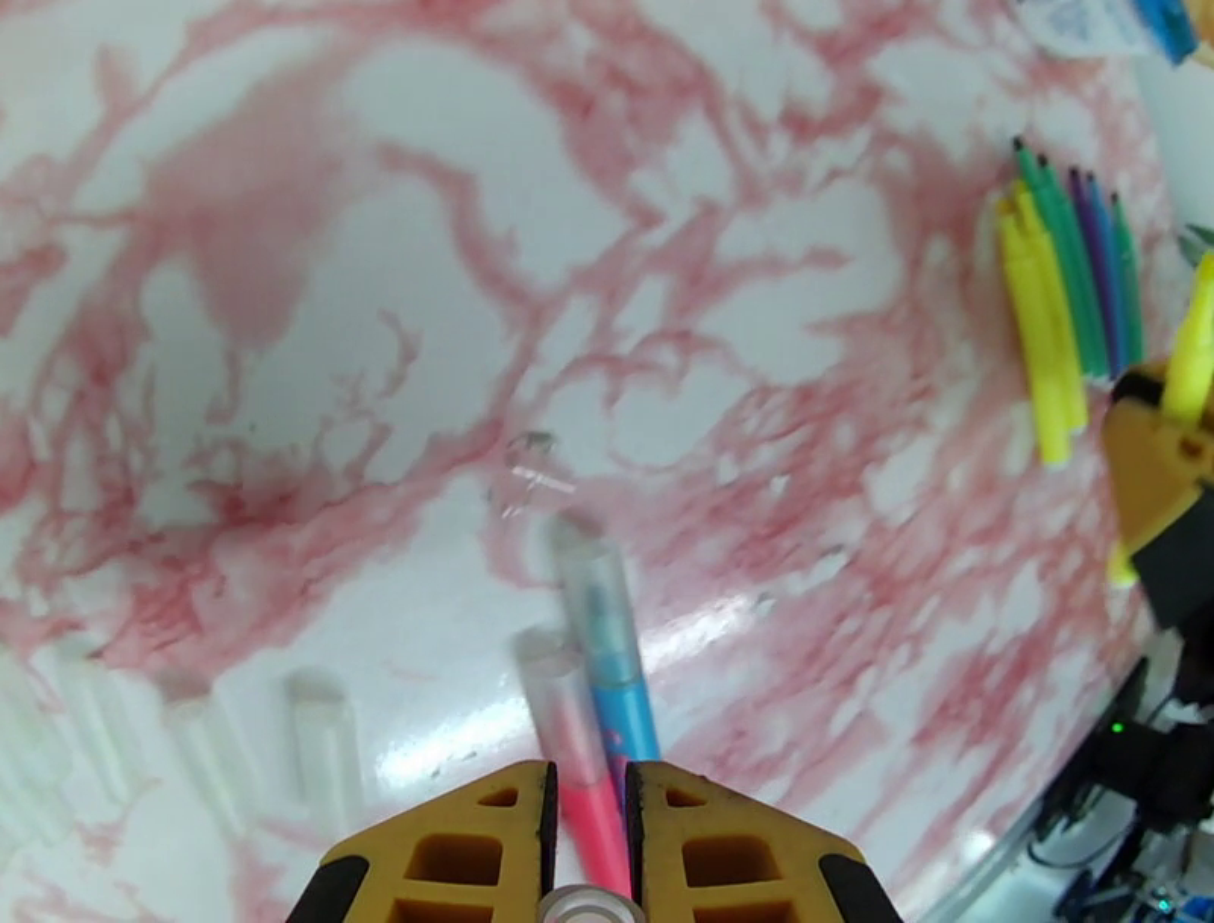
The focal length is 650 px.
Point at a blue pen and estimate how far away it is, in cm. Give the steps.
Pixel: (597, 600)
Endpoints: (587, 661), (638, 649)
Span in the image = sqrt((638 - 587)^2 + (661 - 649)^2) = 52 px
Actual span ≈ 1.3 cm
Distance = focal length * actual span / span in the image = 650 * 1.3 / 52 = 16.2 cm
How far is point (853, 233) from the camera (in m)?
0.18
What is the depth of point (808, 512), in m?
0.19
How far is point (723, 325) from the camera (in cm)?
16.9
